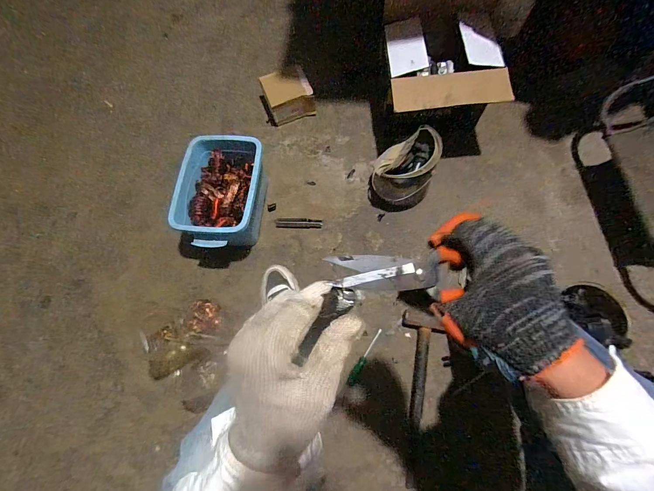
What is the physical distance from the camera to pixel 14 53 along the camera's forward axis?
1246 mm

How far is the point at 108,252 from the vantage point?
88.0 cm

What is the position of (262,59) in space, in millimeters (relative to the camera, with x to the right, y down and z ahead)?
(-219, -628, 1060)

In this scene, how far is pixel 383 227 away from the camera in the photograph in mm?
839

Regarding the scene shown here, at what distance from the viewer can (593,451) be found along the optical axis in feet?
0.75

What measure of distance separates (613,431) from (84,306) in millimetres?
1054

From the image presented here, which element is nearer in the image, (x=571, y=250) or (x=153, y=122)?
(x=571, y=250)

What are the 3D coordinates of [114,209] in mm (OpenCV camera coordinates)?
(-633, -107, 934)

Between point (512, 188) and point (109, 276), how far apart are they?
1.12m

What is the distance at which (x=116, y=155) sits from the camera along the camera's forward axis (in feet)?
3.30

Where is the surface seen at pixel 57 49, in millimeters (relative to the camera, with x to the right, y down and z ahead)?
(-1041, -759, 1214)

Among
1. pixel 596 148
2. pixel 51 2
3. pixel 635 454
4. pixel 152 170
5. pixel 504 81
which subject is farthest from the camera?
pixel 51 2

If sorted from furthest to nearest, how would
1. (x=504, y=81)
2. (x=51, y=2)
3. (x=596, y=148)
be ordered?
1. (x=51, y=2)
2. (x=596, y=148)
3. (x=504, y=81)

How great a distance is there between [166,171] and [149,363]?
0.56 meters

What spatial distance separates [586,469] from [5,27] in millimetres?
2077

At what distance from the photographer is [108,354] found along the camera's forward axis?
2.596ft

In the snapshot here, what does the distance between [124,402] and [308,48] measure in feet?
3.54

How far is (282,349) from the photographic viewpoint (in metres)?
0.20

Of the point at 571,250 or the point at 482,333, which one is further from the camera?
the point at 571,250

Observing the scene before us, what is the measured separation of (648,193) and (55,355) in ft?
4.75

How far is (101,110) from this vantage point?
106.1 cm

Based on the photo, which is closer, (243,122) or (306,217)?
(306,217)

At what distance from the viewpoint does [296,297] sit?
22.0 centimetres
